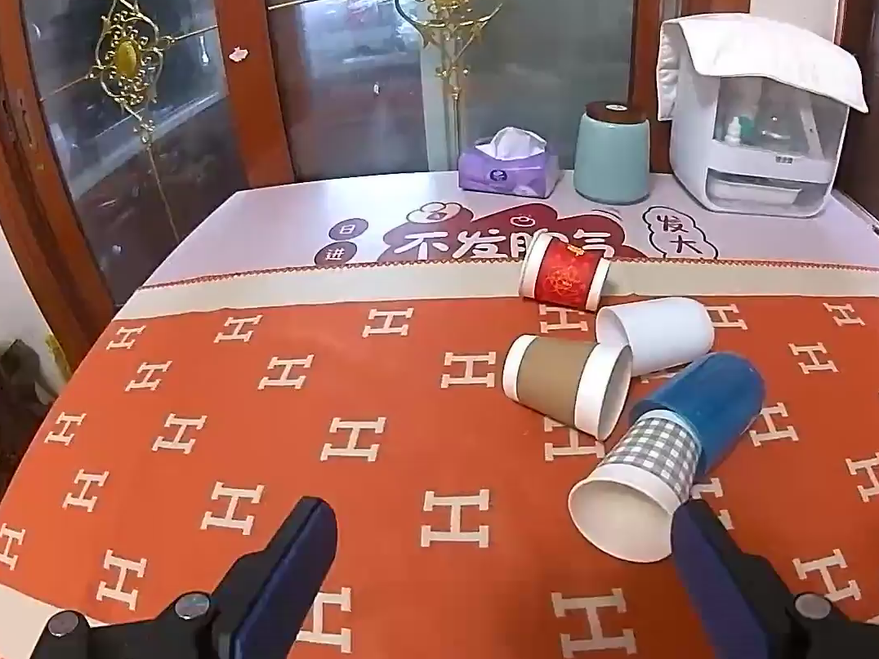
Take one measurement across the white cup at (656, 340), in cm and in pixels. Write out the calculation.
Actual size: about 6.2 cm
Edge pixels: (649, 299), (661, 369)
Apparent size = sqrt((661 - 649)^2 + (369 - 299)^2) = 71 px
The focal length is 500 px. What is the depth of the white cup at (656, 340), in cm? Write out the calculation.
Depth = focal length * actual size / apparent size = 500 * 6.2 / 71 = 43.7 cm
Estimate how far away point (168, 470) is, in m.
0.354
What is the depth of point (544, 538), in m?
0.324
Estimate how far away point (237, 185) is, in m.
0.890
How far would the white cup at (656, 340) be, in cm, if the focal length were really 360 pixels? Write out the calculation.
Depth = focal length * actual size / apparent size = 360 * 6.2 / 71 = 31.4 cm
